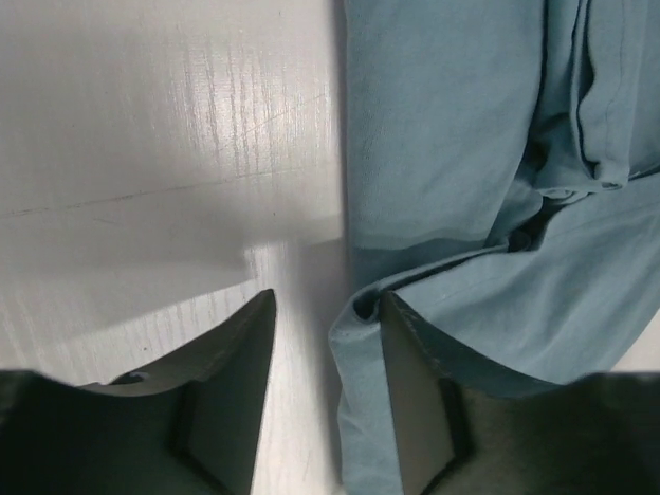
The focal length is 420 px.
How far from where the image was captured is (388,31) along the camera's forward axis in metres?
0.14

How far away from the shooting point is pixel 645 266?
0.27 meters

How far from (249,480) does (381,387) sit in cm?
8.6

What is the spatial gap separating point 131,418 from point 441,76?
14.4 centimetres

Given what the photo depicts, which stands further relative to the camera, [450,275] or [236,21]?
[450,275]

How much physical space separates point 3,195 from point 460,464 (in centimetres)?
12.3

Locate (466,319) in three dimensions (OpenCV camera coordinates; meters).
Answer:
(0.065, 0.035, 0.197)

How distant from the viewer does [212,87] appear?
0.401 feet

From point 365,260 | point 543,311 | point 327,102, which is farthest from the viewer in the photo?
point 543,311

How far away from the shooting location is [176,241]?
0.446 ft

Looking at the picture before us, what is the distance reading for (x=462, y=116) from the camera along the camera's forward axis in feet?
0.52

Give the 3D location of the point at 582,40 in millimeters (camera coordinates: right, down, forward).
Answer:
(102, -84, 167)

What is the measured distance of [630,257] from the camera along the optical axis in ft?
0.82

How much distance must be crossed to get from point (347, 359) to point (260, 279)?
0.05 m

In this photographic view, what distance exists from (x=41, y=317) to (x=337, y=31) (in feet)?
0.42

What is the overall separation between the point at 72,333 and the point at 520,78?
0.19 m

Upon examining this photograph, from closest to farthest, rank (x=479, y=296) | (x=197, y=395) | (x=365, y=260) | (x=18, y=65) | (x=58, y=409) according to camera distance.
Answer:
(x=58, y=409), (x=197, y=395), (x=18, y=65), (x=365, y=260), (x=479, y=296)

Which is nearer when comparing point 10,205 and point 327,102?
point 10,205

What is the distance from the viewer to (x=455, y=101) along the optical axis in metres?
0.15

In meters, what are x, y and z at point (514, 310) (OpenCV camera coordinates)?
(0.095, 0.032, 0.211)

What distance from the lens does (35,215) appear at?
0.11m

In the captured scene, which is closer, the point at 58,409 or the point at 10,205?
the point at 58,409

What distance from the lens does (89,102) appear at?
10.8 centimetres
